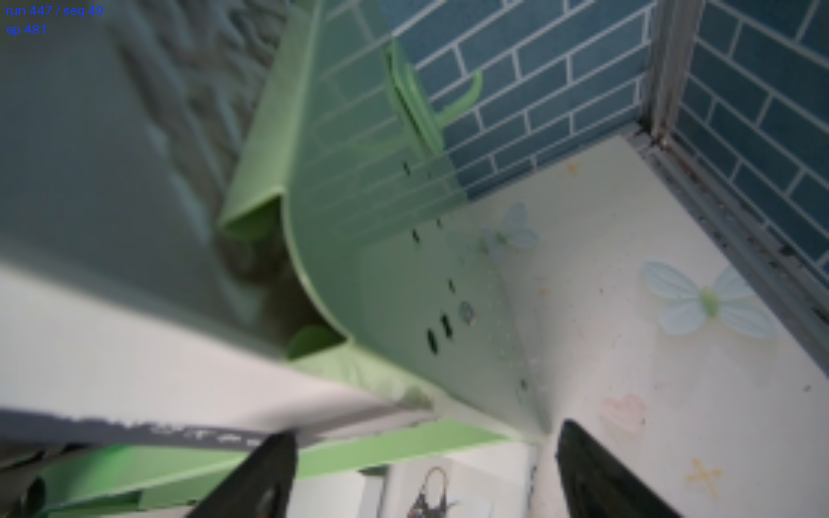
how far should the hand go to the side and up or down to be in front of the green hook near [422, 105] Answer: Shift 3 millimetres to the right and 91 millimetres up.
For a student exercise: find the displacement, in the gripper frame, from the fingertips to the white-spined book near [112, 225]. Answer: Looks like 34 millimetres to the left, 77 millimetres up and 30 millimetres back.
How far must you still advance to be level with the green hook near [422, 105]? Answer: Looks like 104 millimetres.
